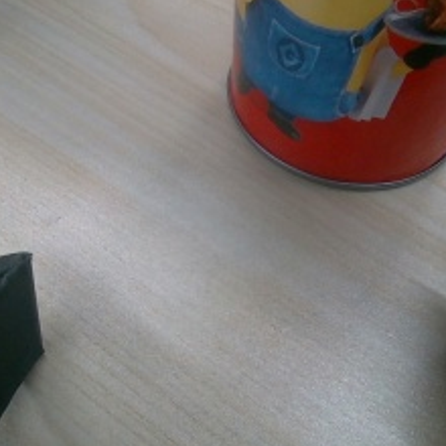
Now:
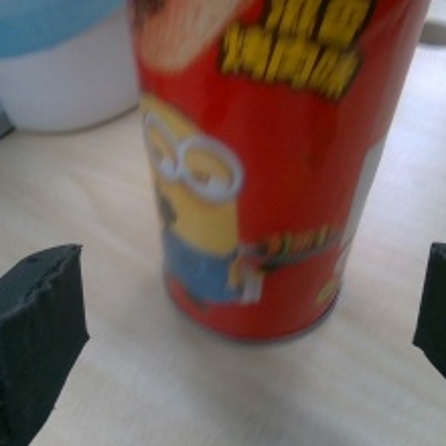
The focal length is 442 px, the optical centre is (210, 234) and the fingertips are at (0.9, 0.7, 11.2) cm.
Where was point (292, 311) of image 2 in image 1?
[421, 139]
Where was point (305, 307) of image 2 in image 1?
[438, 135]
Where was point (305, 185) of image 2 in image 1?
out of view
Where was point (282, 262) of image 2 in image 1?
out of view
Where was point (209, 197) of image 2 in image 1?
out of view
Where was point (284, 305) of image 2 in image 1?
[416, 128]
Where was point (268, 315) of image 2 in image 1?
[387, 144]
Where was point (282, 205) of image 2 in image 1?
out of view
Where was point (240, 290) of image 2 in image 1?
[362, 98]
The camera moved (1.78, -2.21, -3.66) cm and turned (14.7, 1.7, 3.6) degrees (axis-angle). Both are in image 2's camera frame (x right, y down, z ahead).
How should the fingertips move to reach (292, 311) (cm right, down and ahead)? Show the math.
In image 1: (421, 139)
Lens distortion: small
Corrected for the turn = (421, 139) rotated by (-14.7, -1.7, -3.6) degrees = (398, 242)
Parallax in x = 398 - 292 = 106 px
Pixels from centre = 398 - 210 = 188 px
Depth = (focal length × move right - pixels from centre × move ahead) / parallax = (442 × 1.78 - 188 × (-3.66)) / 106 = (786.76 - (-688.08)) / 106 = 1474.84 / 106 = 13.9 cm
Right of the camera = (x - centre x) × depth / focal length = (292 - 210) × 13.9 / 442 = 2.6 cm
Down from the camera = (y - centre y) × depth / focal length = (311 - 234) × 13.9 / 442 = 2.4 cm
From the fingertips = (right, down, depth) - fingertips = (2.6, 2.4, 13.9) - (0.9, 0.7, 11.2) = (1.7, 1.7, 2.7) cm
Is that point where the fingertips would close? no
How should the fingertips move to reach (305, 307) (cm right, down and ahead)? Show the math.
In image 1: (438, 135)
Lens distortion: small
Corrected for the turn = (438, 135) rotated by (-14.7, -1.7, -3.6) degrees = (413, 237)
Parallax in x = 413 - 305 = 108 px
Pixels from centre = 413 - 210 = 203 px
Depth = (focal length × move right - pixels from centre × move ahead) / parallax = (442 × 1.78 - 203 × (-3.66)) / 108 = (786.76 - (-742.98)) / 108 = 1529.74 / 108 = 14.2 cm
Right of the camera = (x - centre x) × depth / focal length = (305 - 210) × 14.2 / 442 = 3.1 cm
Down from the camera = (y - centre y) × depth / focal length = (307 - 234) × 14.2 / 442 = 2.3 cm
From the fingertips = (right, down, depth) - fingertips = (3.1, 2.3, 14.2) - (0.9, 0.7, 11.2) = (2.2, 1.6, 3.0) cm
Is that point where the fingertips would close? no
